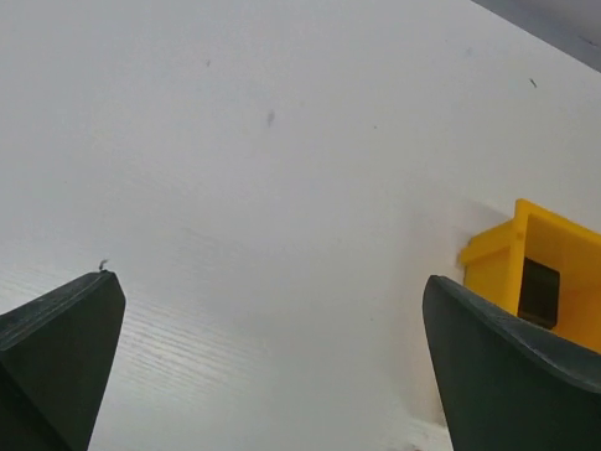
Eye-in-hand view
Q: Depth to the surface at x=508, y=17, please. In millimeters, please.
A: About 625mm
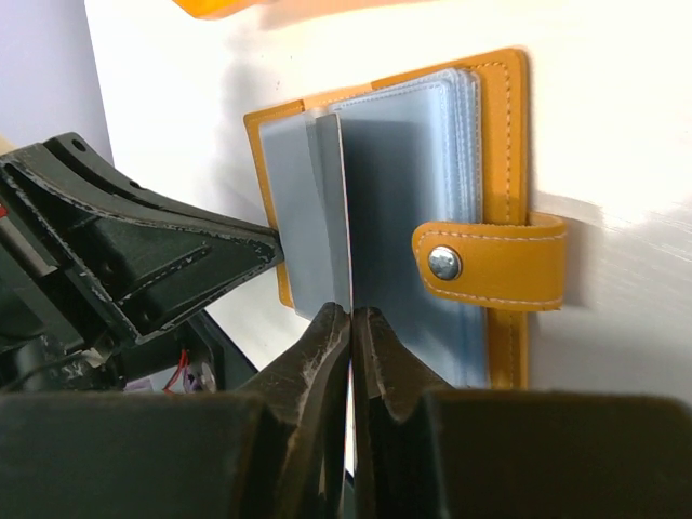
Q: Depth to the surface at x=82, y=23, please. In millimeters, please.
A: About 571mm
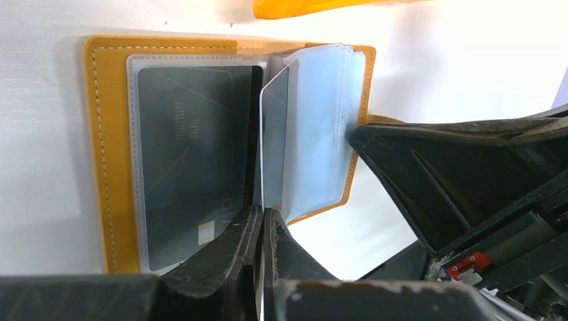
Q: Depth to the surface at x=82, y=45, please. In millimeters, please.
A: About 109mm
